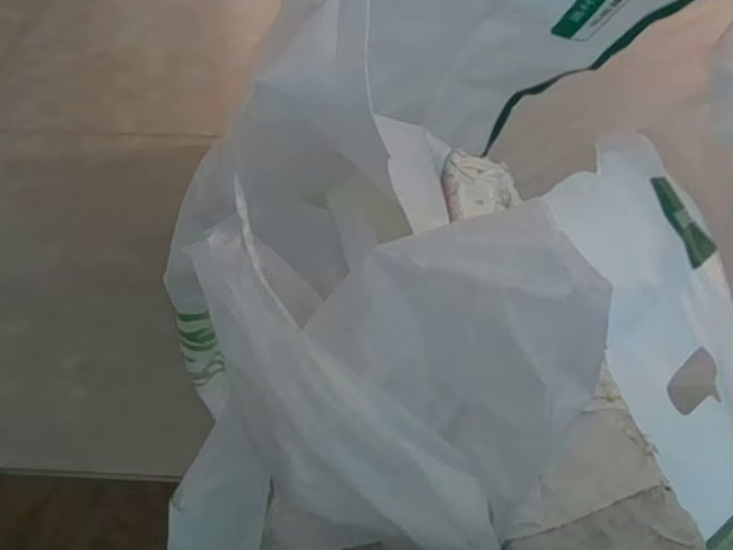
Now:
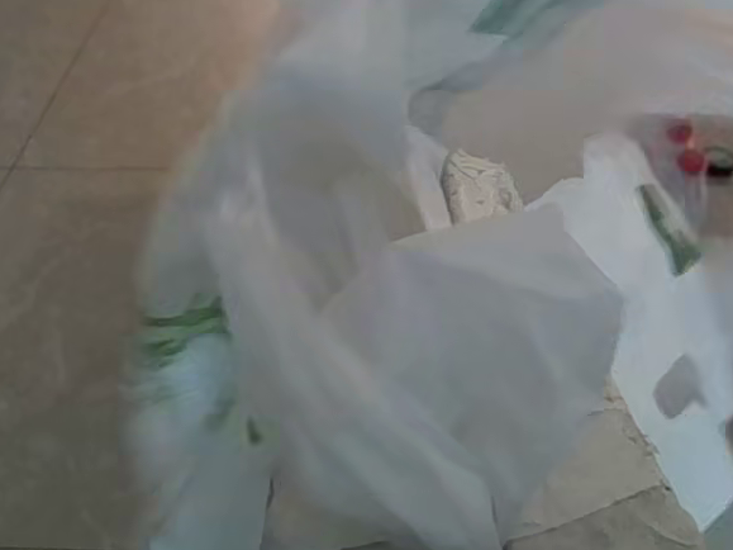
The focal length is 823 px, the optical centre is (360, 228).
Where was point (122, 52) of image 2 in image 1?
[68, 26]
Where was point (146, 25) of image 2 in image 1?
[94, 2]
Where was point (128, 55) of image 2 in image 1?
[74, 29]
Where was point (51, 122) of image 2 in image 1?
out of view
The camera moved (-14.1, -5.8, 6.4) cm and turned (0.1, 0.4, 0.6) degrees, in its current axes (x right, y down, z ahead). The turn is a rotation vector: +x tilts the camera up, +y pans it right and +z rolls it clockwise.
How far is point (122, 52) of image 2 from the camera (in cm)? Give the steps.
Same point in image 1: (68, 26)
Lens distortion: small
Without the rotation = (68, 26) rotated by (-0.1, -0.4, -0.6) degrees = (60, 30)
Parallax in x = 60 - 122 = -62 px
Pixels from centre = 60 - 360 = -300 px
Depth = (focal length * move right - pixels from centre * move ahead) / parallax = (823 * (-14.1) - (-300) * 6.4) / (-62) = (-11604.3 - (-1920)) / (-62) = -9684.3 / (-62) = 156.2 cm
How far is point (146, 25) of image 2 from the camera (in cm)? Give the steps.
Same point in image 1: (94, 2)
Lens distortion: small
Without the rotation = (94, 2) rotated by (-0.1, -0.4, -0.6) degrees = (85, 6)
Parallax in x = 85 - 146 = -61 px
Pixels from centre = 85 - 360 = -275 px
Depth = (focal length * move right - pixels from centre * move ahead) / parallax = (823 * (-14.1) - (-275) * 6.4) / (-61) = (-11604.3 - (-1760)) / (-61) = -9844.3 / (-61) = 161.4 cm
